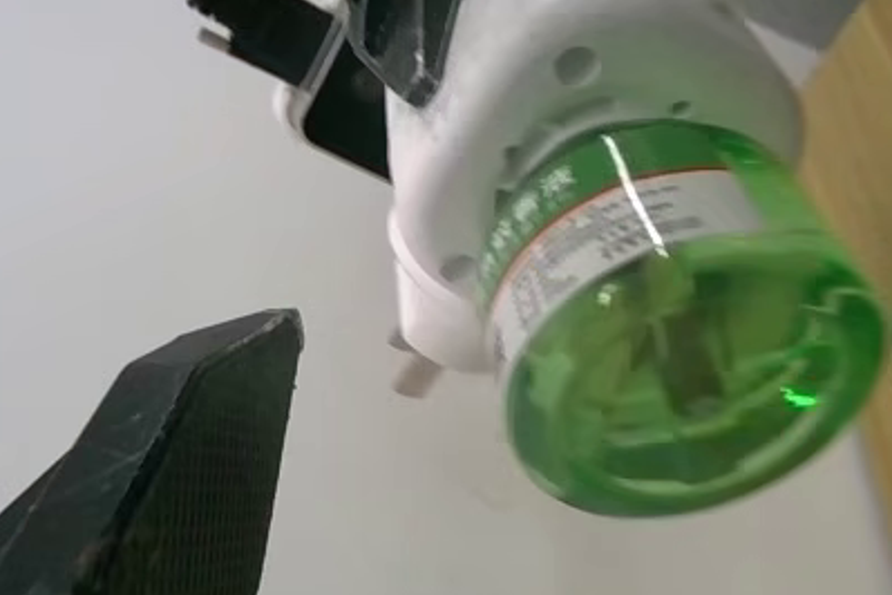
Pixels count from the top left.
I'd like to know the width of the small green bottle. Reply in plain English. -> Maybe 4.1 centimetres.
Depth estimate for the small green bottle, please. Reply in plain English. -> Its depth is about 10.0 centimetres.
